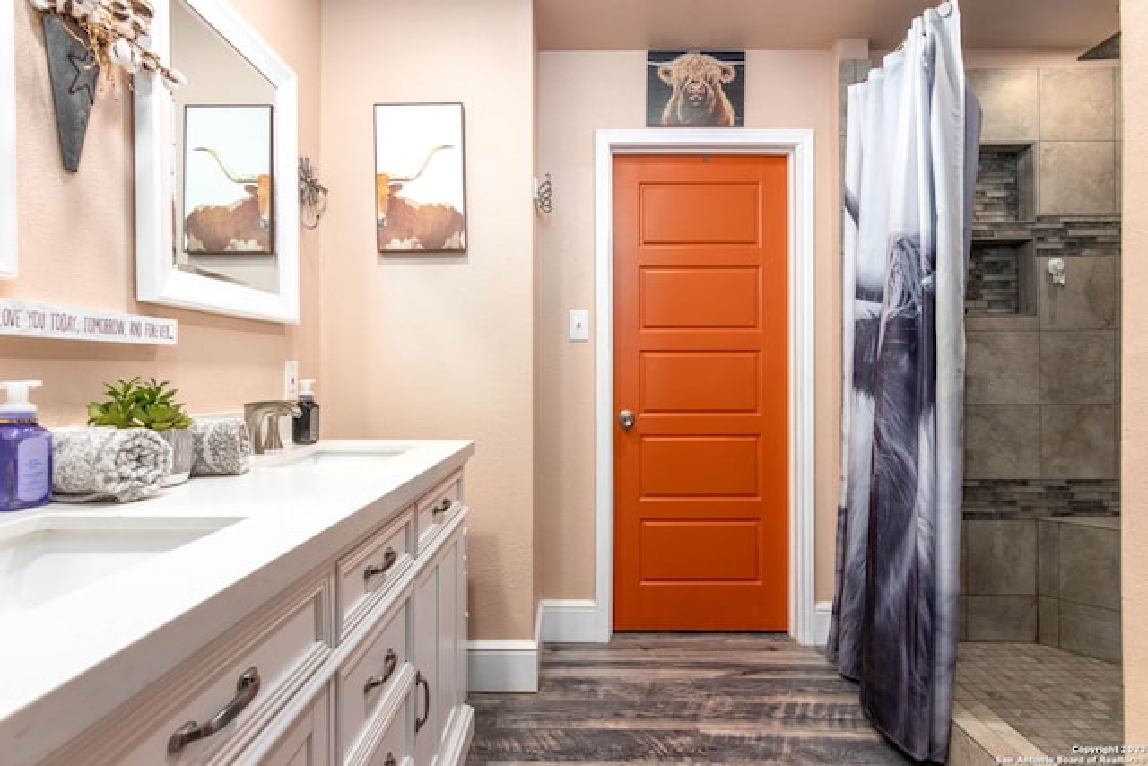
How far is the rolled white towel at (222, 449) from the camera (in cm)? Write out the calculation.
Endpoints: (222, 416), (222, 475)
Real size ≈ 11.0 cm
Apparent size = 475 - 416 = 59 px
Focal length ≈ 610 px
Distance from the camera = focal length × real size / apparent size = 610 × 11.0 / 59 = 113.7 cm
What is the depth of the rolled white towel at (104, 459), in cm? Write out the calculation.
Endpoints: (52, 463), (172, 465)
Real size ≈ 17.2 cm
Apparent size = √((172 - 52)² + (465 - 463)²) = 120 px
Distance from the camera = focal length × real size / apparent size = 610 × 17.2 / 120 = 87.4 cm
